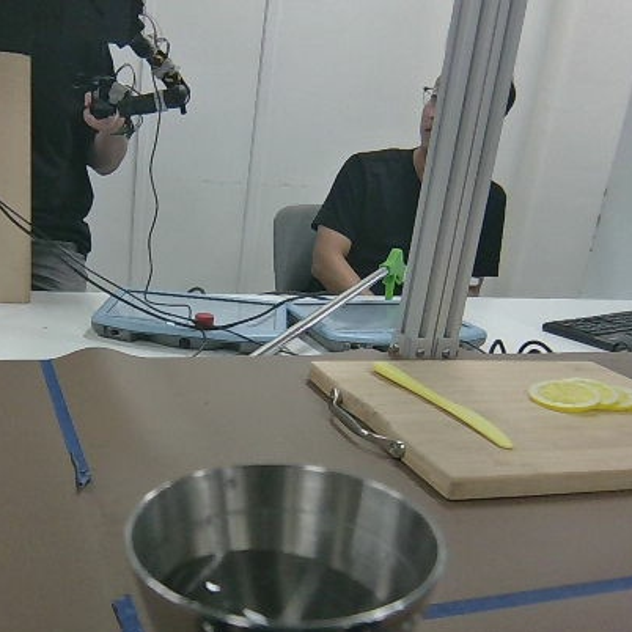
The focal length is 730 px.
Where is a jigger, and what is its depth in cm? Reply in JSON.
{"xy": [285, 577], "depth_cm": 14.0}
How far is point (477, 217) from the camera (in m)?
0.732
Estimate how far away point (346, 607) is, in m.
0.134
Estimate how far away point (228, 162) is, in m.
2.611
